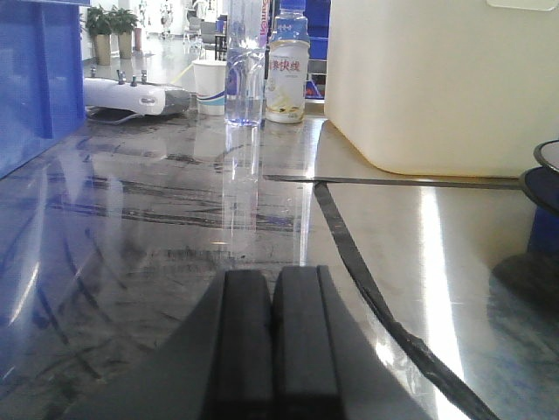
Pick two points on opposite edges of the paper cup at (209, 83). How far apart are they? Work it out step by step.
Physical size ≈ 8.5 cm
Endpoints: (209, 60), (209, 114)
Size in pixels = 114 - 60 = 54 px
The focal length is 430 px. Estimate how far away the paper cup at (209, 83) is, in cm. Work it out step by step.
Distance = focal length × physical size / size in pixels = 430 × 8.5 / 54 = 67.7 cm
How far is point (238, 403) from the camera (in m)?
0.070
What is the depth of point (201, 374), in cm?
6.8
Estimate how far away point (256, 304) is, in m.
0.094
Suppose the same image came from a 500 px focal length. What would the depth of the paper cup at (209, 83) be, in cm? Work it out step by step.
Distance = focal length × physical size / size in pixels = 500 × 8.5 / 54 = 78.7 cm
